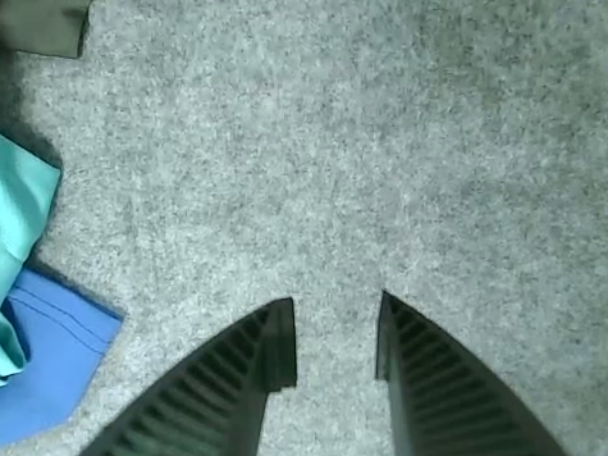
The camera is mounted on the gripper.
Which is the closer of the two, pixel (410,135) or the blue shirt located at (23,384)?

Pixel (410,135) is closest.

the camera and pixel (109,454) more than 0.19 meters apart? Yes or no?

no

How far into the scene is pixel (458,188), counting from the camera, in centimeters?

Pixel (458,188) sits about 22.3 centimeters away.

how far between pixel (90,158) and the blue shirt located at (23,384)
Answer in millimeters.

That's roughly 103 millimeters.

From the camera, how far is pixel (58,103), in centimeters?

About 22.4 centimeters.

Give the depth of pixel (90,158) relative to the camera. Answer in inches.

Depth: 9.0 inches.

